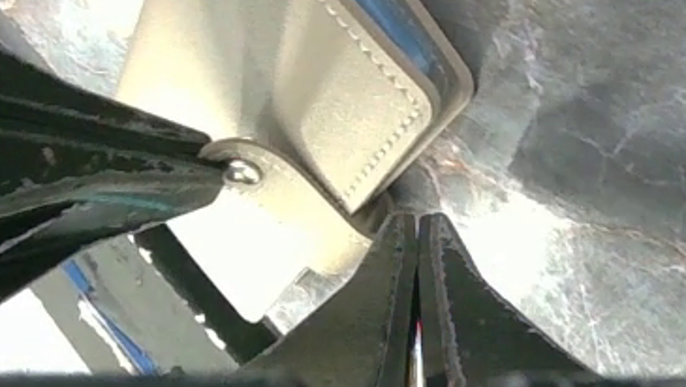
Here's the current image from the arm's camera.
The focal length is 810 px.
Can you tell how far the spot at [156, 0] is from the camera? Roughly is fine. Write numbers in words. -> seven inches
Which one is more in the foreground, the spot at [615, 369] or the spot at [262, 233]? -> the spot at [615, 369]
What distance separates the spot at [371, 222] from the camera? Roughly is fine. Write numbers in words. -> seven inches
